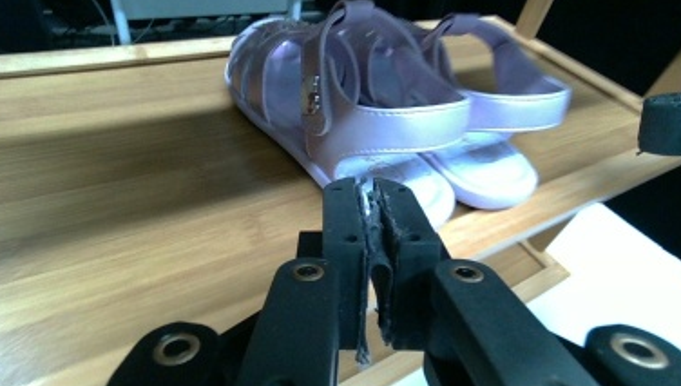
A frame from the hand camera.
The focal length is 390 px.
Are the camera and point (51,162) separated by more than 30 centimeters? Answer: nope
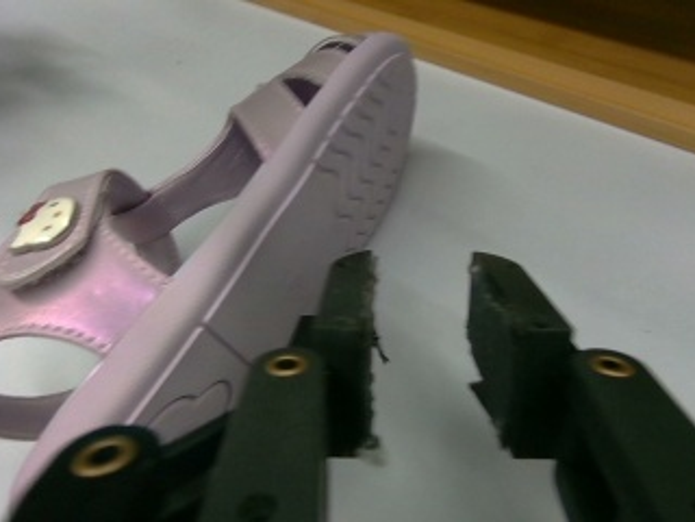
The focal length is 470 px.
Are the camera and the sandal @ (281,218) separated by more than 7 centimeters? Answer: yep
